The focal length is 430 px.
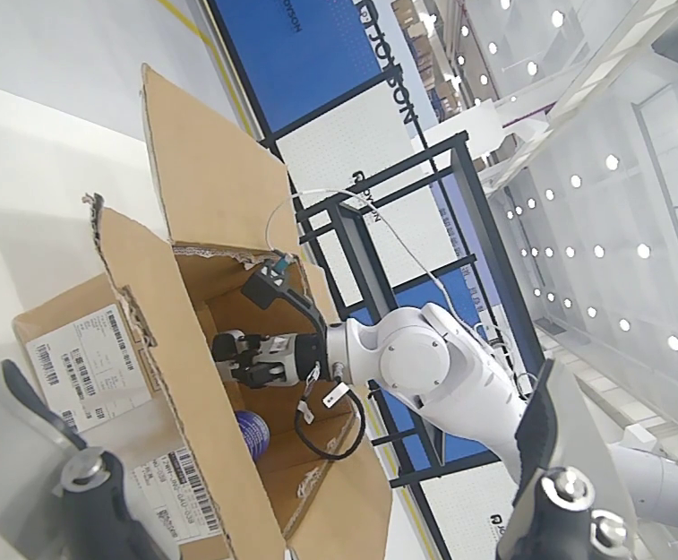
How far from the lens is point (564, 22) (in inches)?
193.25

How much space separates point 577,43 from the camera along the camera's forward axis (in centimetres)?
490.3

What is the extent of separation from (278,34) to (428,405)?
3532 millimetres

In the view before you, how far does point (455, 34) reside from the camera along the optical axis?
5.87m

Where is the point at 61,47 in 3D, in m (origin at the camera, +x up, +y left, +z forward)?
(0.869, 1.038, 1.672)

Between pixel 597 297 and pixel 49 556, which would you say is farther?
pixel 597 297

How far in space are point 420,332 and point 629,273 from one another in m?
6.29

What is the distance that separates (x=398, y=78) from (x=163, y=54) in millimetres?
1562

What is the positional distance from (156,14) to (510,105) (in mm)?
4020

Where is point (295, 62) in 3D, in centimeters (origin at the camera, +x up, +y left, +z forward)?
(158.2, 32.2, 336.8)

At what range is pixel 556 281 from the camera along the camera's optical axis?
633.3 centimetres

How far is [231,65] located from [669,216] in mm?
4640

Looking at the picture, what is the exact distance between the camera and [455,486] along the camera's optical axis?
3343 mm

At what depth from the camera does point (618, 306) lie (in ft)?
19.30

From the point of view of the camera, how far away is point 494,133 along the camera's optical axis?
4.95 m

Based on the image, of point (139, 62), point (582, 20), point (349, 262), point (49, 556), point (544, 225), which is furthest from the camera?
point (544, 225)

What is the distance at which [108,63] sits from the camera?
1.95 meters

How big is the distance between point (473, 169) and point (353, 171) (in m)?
2.37

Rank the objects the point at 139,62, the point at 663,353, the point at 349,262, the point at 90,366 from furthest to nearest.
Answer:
the point at 663,353
the point at 139,62
the point at 349,262
the point at 90,366

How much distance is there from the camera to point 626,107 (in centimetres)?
486.5

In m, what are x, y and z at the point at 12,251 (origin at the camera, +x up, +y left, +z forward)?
(0.026, 0.281, 0.365)

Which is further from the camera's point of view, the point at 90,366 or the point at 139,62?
the point at 139,62

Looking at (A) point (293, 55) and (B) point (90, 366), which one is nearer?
(B) point (90, 366)
